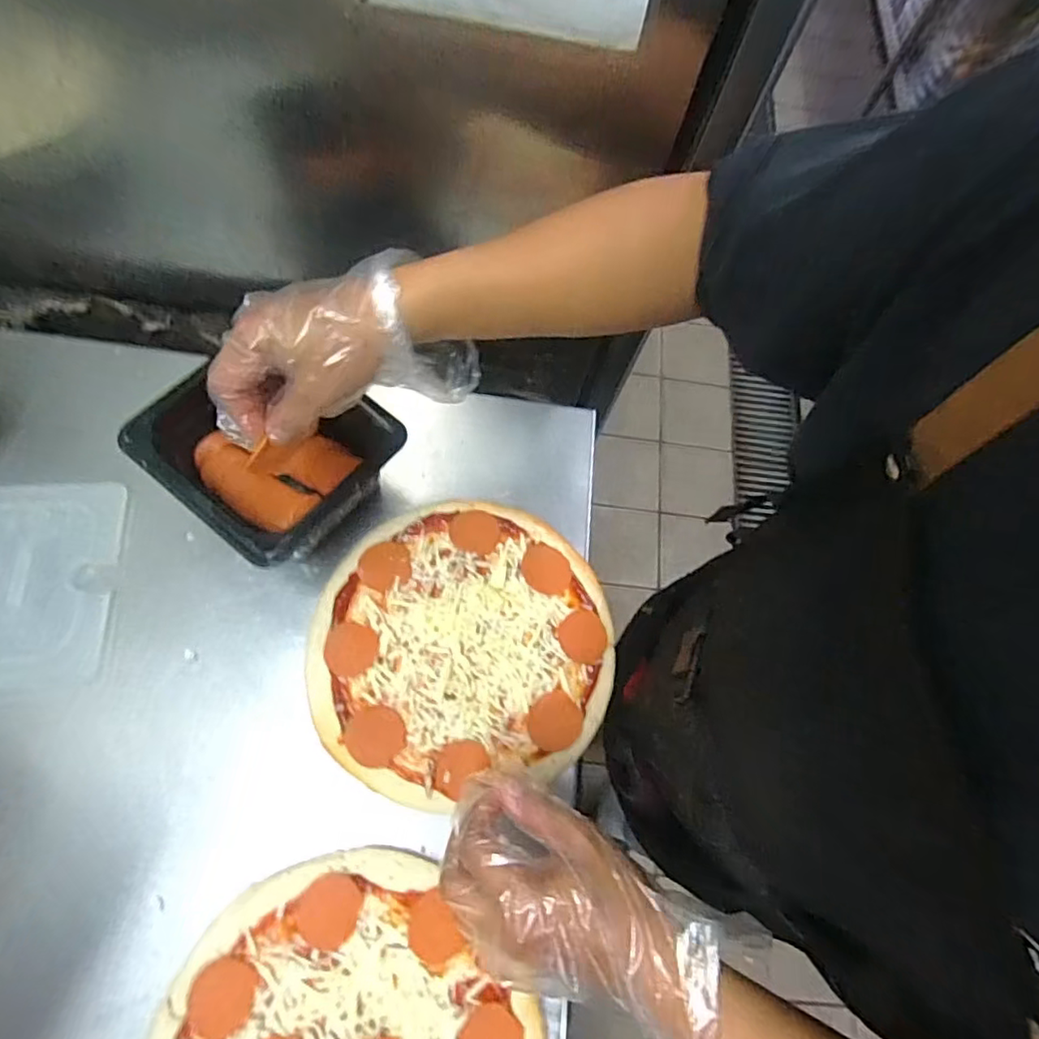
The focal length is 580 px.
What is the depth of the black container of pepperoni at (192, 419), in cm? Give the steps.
Edge pixels: (188, 375), (348, 516)
Real span ≈ 18.2 cm
Span in the image = √((348 - 188)² + (516 - 375)²) = 213 px
Depth = focal length · real span / span in the image = 580 · 18.2 / 213 = 49.6 cm
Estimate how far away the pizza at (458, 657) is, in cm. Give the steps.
Edge pixels: (452, 501), (450, 812)
Real span ≈ 27.2 cm
Span in the image = √((452 - 450)² + (812 - 501)²) = 311 px
Depth = focal length · real span / span in the image = 580 · 27.2 / 311 = 50.7 cm
